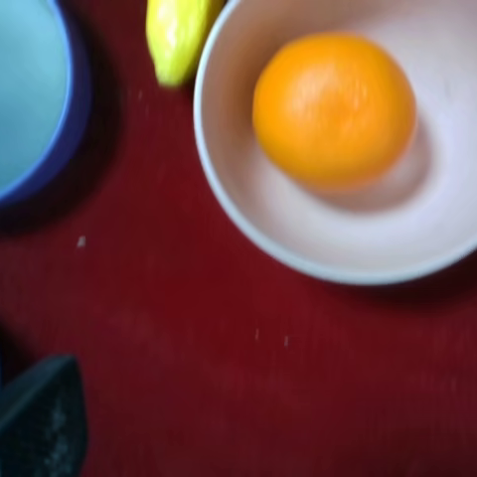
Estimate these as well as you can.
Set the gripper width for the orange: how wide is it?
Width-wise, the orange comes in at 7.2 centimeters.
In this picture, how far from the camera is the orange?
Seen from the camera, the orange lies at a depth of 26.0 centimeters.
